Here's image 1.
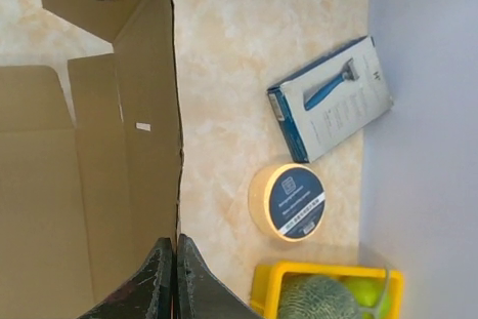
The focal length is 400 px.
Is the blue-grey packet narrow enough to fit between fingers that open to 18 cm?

Yes

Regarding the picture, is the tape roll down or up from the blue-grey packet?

down

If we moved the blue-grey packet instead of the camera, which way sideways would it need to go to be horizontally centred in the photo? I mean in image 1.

left

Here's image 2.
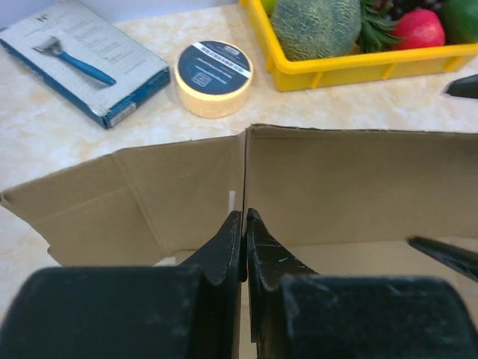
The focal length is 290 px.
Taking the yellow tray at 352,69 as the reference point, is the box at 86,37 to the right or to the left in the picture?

left

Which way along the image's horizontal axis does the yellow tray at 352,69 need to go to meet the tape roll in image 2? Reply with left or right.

left

